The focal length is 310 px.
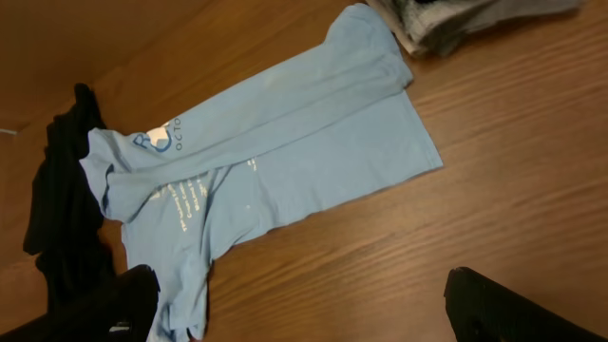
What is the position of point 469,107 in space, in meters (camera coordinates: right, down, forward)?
(0.212, -0.078, 0.386)

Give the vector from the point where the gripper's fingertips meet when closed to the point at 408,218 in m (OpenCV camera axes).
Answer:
(0.138, 0.027, 0.300)

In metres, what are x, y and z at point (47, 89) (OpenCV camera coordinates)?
(-0.627, -0.197, 0.752)

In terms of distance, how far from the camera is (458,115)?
39.0 cm

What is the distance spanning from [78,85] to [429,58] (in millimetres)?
781

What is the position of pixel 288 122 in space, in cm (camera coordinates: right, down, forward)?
(-2.1, -7.6, 49.5)

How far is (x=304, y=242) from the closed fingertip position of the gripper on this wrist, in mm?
362

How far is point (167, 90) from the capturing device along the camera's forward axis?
637 mm

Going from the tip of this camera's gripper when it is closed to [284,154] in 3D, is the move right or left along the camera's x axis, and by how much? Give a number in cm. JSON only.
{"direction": "left", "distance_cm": 2.6}

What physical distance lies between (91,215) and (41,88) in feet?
1.194

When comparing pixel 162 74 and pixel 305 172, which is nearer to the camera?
pixel 305 172

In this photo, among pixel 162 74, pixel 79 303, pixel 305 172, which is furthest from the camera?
pixel 162 74

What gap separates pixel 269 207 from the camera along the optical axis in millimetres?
480

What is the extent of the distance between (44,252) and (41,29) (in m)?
0.466

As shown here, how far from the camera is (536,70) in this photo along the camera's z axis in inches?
14.23

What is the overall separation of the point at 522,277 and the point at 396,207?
152 millimetres

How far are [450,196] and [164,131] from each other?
52.1cm

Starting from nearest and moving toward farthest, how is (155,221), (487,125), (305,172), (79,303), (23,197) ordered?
(79,303) < (487,125) < (305,172) < (155,221) < (23,197)

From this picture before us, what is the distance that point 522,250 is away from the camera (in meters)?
0.338

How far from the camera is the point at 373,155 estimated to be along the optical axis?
1.401 ft

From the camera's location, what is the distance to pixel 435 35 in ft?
1.213

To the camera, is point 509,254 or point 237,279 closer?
point 509,254

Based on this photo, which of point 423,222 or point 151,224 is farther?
point 151,224

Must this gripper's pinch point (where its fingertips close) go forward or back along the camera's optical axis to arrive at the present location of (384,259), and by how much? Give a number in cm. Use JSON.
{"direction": "forward", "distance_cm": 30.3}

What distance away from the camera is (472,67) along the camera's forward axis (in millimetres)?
392

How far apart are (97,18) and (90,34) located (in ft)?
0.164

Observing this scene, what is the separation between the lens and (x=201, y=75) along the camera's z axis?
602 millimetres
